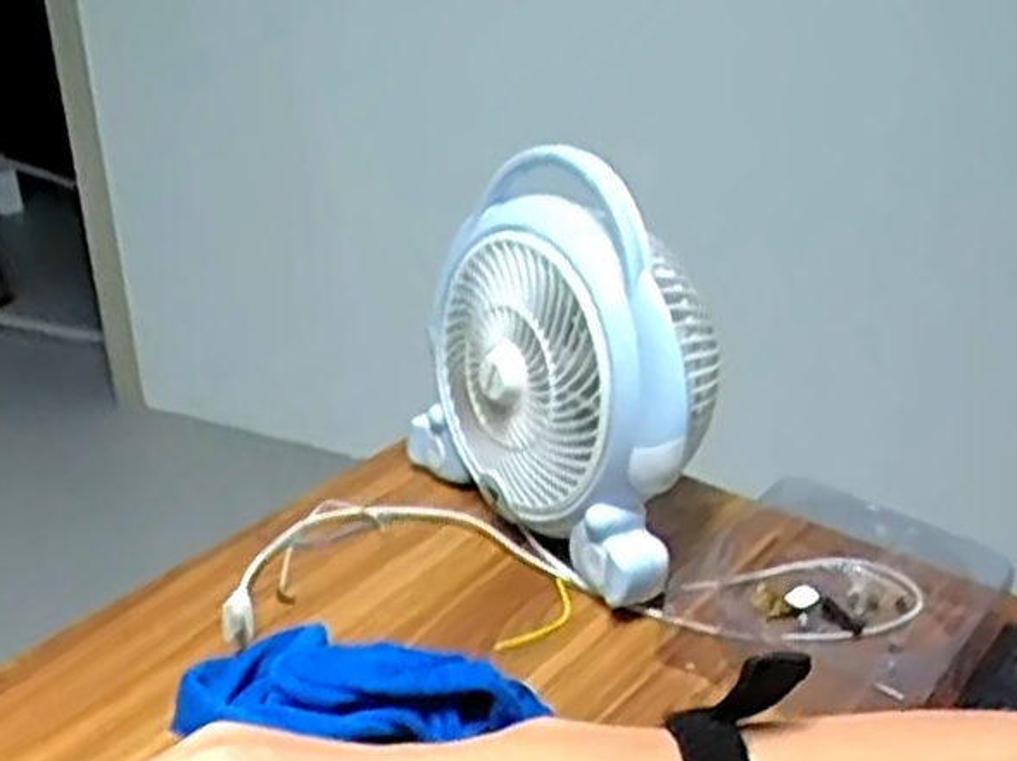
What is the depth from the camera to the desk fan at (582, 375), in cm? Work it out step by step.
Opposite edges: (602, 158), (505, 519)
Actual size parallel to the image plane ≈ 25.7 cm
Apparent size = √((602 − 505)² + (519 − 158)²) = 374 px
Focal length ≈ 1180 px
Distance = focal length × actual size / apparent size = 1180 × 25.7 / 374 = 81.1 cm
